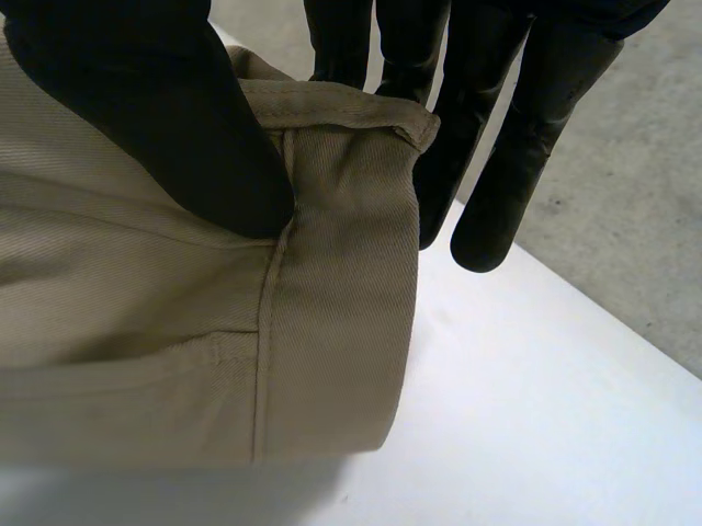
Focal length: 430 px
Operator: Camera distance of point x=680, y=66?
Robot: About 19.2 in
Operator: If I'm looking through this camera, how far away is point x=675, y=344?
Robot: About 21.6 in
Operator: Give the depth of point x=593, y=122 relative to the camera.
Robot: About 21.2 in
